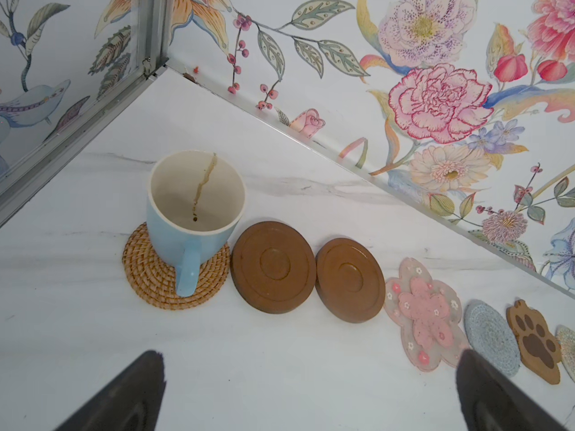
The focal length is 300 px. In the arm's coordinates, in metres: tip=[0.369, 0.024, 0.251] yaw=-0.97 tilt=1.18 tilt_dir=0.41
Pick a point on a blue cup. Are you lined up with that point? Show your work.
Blue cup: at (208, 173)
Where the gripper would land if lowered straight down: (189, 425)
Gap right in the picture ≈ -0.038 m, after correcting for the viewing angle (in raw pixels, the point is right of the landing spot)
Gap up in the picture ≈ 0.186 m
Picture right, in the arm's axes = (cos(yaw), sin(yaw)) = (cos(-0.97), sin(-0.97)) = (0.565, -0.825)
Picture up, in the arm's axes = (-sin(yaw), cos(yaw)) = (0.825, 0.565)
Move = gap right × picture right + gap up × picture up = -0.038 × (0.565, -0.825) + 0.186 × (0.825, 0.565) = (0.132, 0.136) m
Goal = tip + move = (0.369, 0.024) + (0.132, 0.136) = (0.501, 0.160) m
Distance to move = √(0.132² + 0.136²) = 0.190 m
Lined up (within 0.02 m)? 0.190 ≥ 0.02, so no
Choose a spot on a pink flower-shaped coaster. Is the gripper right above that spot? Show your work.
Pink flower-shaped coaster: at (421, 304)
Where the gripper would land if lowered straight down: (189, 425)
Gap right in the picture ≈ 0.302 m
Gap up in the picture ≈ 0.146 m
Picture right, in the arm's axes = (cos(yaw), sin(yaw)) = (cos(-0.97), sin(-0.97)) = (0.565, -0.825)
Picture up, in the arm's axes = (-sin(yaw), cos(yaw)) = (0.825, 0.565)
Move = gap right × picture right + gap up × picture up = 0.302 × (0.565, -0.825) + 0.146 × (0.825, 0.565) = (0.291, -0.167) m
Goal = tip + move = (0.369, 0.024) + (0.291, -0.167) = (0.660, -0.143) m
Distance to move = √(0.291² + (-0.167)²) = 0.336 m
Lined up (within 0.02 m)? 0.336 ≥ 0.02, so no
